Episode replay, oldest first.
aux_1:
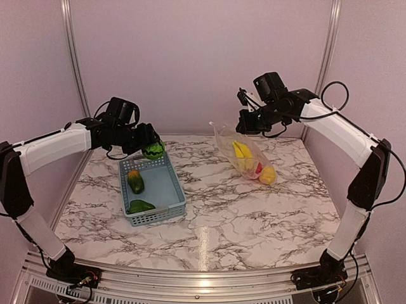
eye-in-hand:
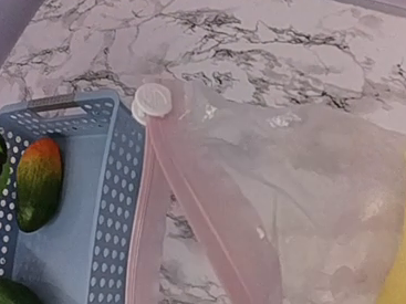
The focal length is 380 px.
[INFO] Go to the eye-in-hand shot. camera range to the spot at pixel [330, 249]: 33 cm
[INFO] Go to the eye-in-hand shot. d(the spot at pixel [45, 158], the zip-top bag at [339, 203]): 35 cm
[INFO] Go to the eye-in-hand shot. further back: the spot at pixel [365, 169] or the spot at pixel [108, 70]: the spot at pixel [108, 70]
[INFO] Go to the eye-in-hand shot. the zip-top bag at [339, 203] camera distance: 34 cm
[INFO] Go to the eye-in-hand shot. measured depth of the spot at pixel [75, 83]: 54 cm
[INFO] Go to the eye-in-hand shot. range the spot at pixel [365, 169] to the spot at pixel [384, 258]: 9 cm
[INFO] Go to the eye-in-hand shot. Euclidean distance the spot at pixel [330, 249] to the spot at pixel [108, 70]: 38 cm
